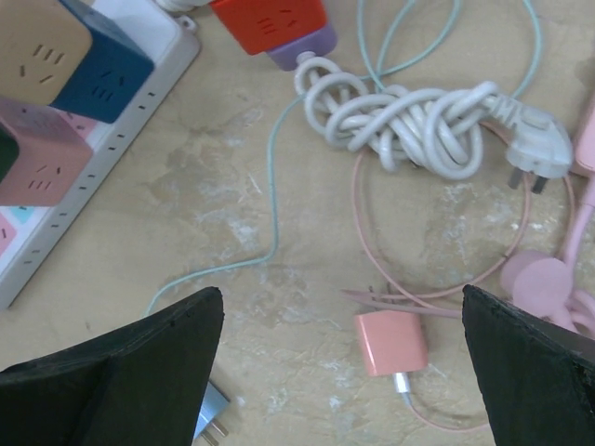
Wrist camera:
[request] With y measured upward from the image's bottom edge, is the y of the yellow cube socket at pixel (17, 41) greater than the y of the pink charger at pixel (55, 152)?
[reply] yes
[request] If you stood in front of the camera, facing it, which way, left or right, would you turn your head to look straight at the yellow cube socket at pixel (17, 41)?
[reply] right
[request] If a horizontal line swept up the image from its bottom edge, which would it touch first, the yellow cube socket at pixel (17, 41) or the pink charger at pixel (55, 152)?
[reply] the pink charger
